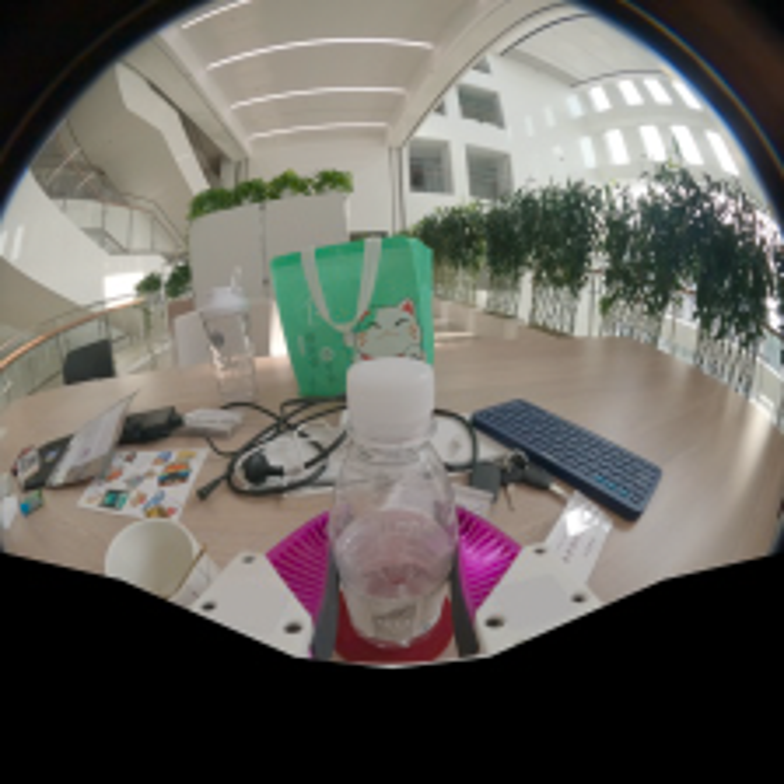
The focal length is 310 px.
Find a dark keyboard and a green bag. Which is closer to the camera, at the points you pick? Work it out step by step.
Dark keyboard: pixel (610, 474), depth ≈ 26.5 cm
Green bag: pixel (337, 306), depth ≈ 45.0 cm
Depths: 26.5 < 45.0
Closer: dark keyboard
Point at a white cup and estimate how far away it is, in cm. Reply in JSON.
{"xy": [162, 558], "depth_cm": 14.1}
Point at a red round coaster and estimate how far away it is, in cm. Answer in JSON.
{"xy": [348, 645], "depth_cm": 14.3}
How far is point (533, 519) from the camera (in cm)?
24.6
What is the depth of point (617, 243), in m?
1.62
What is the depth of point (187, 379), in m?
0.65
